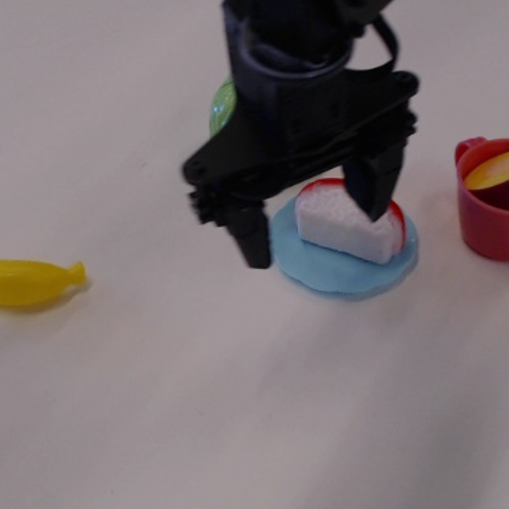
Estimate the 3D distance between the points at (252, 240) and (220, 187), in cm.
3.1
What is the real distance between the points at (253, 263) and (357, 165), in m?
0.06
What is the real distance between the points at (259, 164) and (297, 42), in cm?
5.8
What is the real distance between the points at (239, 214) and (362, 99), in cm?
6.6
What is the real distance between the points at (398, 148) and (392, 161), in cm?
0.7
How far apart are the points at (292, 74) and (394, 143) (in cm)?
7.5
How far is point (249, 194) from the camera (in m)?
0.35
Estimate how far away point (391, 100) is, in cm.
34.3
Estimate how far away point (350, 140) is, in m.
0.36
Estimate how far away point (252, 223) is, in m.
0.35
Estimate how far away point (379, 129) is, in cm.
35.3
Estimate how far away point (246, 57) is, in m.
0.30
